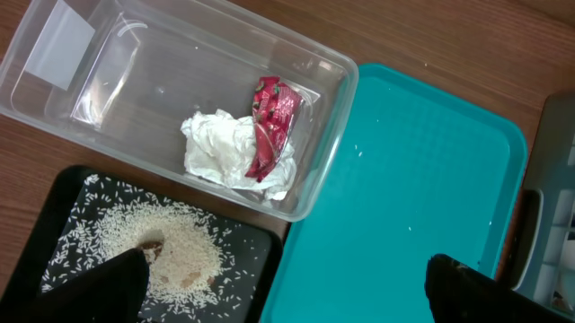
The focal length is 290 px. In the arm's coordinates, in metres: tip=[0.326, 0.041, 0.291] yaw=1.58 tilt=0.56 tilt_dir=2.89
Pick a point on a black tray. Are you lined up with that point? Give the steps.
Black tray: at (68, 189)
Going straight down, the gripper lands at: (253, 209)
Offset right in the image ~ -0.223 m
Offset up in the image ~ 0.019 m
Image right, in the arm's axes = (cos(yaw), sin(yaw)) = (cos(1.58), sin(1.58)) = (-0.009, 1.000)
Image up, in the arm's axes = (-sin(yaw), cos(yaw)) = (-1.000, -0.009)
Move = offset right * image right + offset up * image up = -0.223 * (-0.009, 1.000) + 0.019 * (-1.000, -0.009) = (-0.017, -0.223) m
New position = tip + move = (0.326, 0.041) + (-0.017, -0.223) = (0.309, -0.182) m
Length of the move = sqrt((-0.017)**2 + (-0.223)**2) = 0.224 m
Lined up (within 0.02 m)? 0.224 >= 0.02, so no
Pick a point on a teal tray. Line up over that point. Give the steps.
Teal tray: at (416, 201)
Going straight down, the gripper lands at: (253, 209)
Offset right in the image ~ 0.234 m
Offset up in the image ~ 0.006 m
Image right, in the arm's axes = (cos(yaw), sin(yaw)) = (cos(1.58), sin(1.58)) = (-0.009, 1.000)
Image up, in the arm's axes = (-sin(yaw), cos(yaw)) = (-1.000, -0.009)
Move = offset right * image right + offset up * image up = 0.234 * (-0.009, 1.000) + 0.006 * (-1.000, -0.009) = (-0.008, 0.234) m
New position = tip + move = (0.326, 0.041) + (-0.008, 0.234) = (0.318, 0.275) m
Length of the move = sqrt((-0.008)**2 + 0.234**2) = 0.234 m
Lined up before the move (within 0.02 m)? 0.234 >= 0.02, so no
